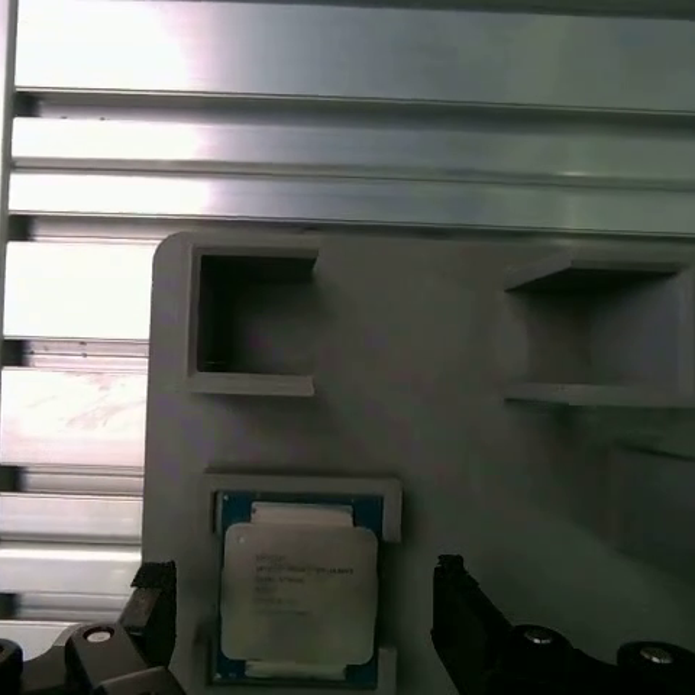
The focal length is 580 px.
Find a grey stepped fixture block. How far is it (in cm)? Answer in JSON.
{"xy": [611, 326], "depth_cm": 16.3}
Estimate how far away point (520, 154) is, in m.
0.184
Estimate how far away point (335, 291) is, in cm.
17.6
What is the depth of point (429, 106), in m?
0.185
